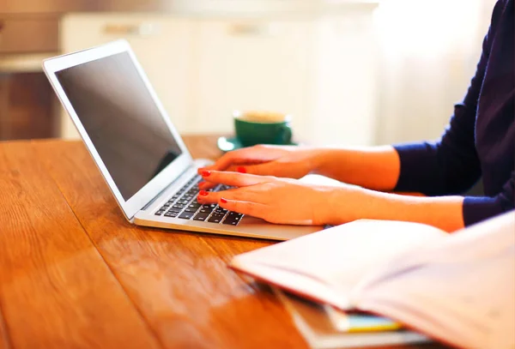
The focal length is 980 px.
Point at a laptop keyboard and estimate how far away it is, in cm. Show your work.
Pixel: (196, 208)
Endpoints: (167, 201), (242, 215)
Span in the image = sqrt((242 - 167)^2 + (215 - 201)^2) = 76 px
Physical span ≈ 10.4 cm
Distance = focal length * physical span / span in the image = 980 * 10.4 / 76 = 134.1 cm
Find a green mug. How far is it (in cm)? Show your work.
Pixel: (263, 128)
Endpoints: (234, 125), (291, 131)
Span in the image = sqrt((291 - 234)^2 + (131 - 125)^2) = 57 px
Physical span ≈ 9.6 cm
Distance = focal length * physical span / span in the image = 980 * 9.6 / 57 = 165.1 cm
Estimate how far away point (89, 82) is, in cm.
137.9
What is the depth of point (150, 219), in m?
1.296
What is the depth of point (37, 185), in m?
1.453
